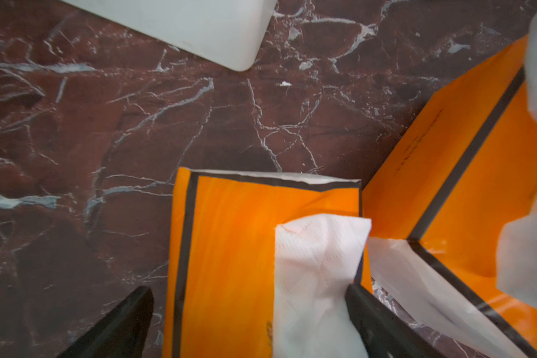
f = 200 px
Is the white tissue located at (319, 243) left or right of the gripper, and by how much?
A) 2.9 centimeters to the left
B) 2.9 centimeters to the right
B)
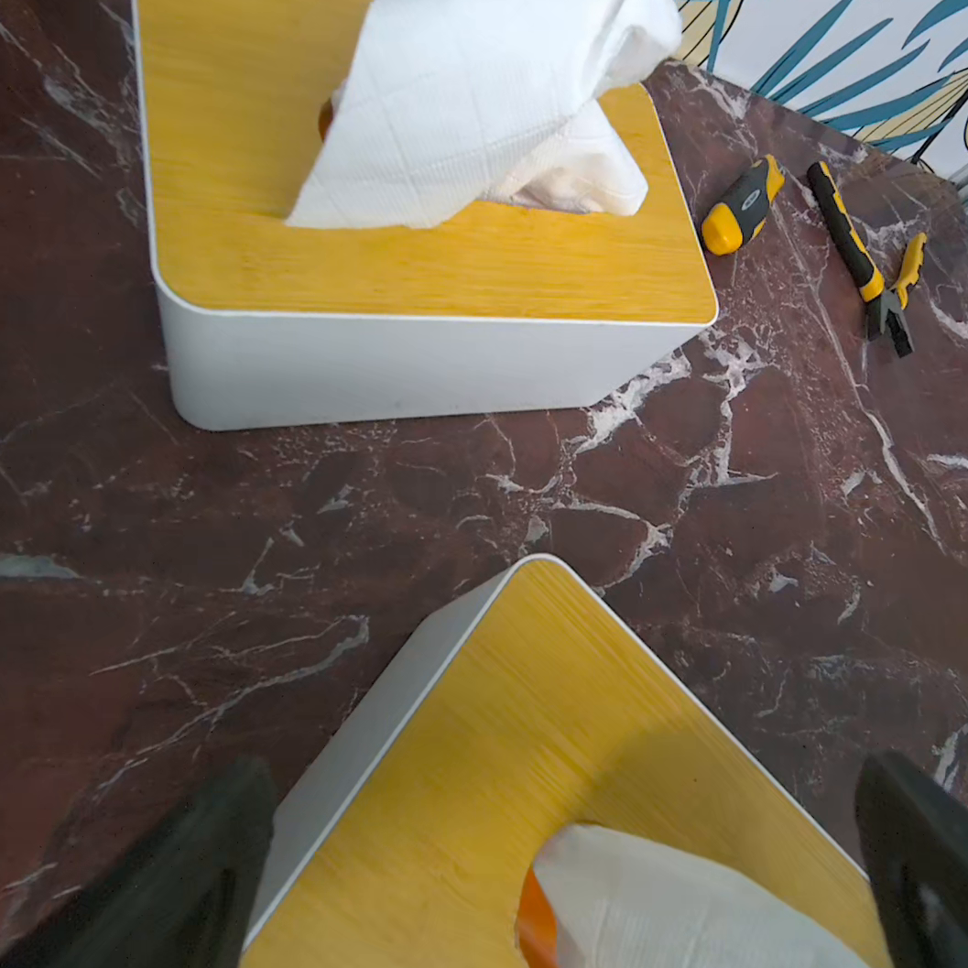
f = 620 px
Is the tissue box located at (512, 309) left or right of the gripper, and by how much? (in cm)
1.8 centimeters to the left.
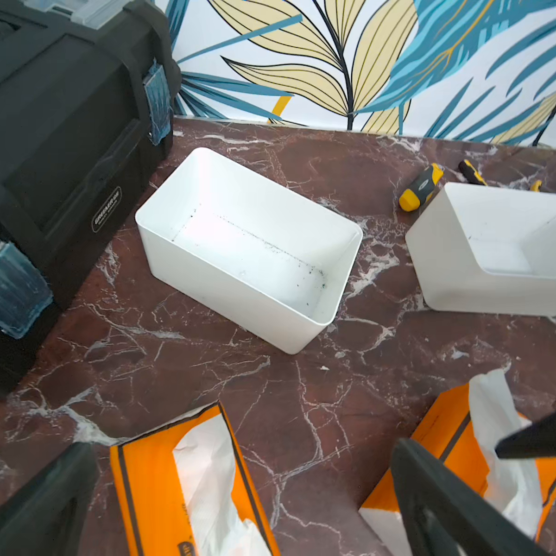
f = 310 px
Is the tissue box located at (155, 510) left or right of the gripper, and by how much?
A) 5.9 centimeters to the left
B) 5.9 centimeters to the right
A)
